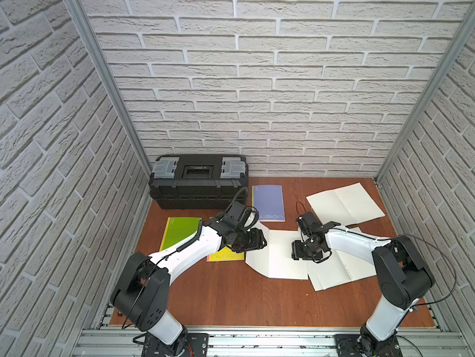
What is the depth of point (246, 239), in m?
0.749
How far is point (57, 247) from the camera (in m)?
0.672
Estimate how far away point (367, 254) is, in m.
0.550
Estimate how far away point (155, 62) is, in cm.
84.6
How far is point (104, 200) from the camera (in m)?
0.882
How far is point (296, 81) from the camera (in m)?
0.902
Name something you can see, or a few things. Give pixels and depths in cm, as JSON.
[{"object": "aluminium base rail", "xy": [239, 355], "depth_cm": 74.9}, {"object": "black plastic toolbox", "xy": [180, 181], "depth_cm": 97.2}]
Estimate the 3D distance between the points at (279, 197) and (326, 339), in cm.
60.5
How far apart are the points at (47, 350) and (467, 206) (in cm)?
129.5
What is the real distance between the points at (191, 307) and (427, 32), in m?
1.207
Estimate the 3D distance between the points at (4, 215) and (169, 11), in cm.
70.6
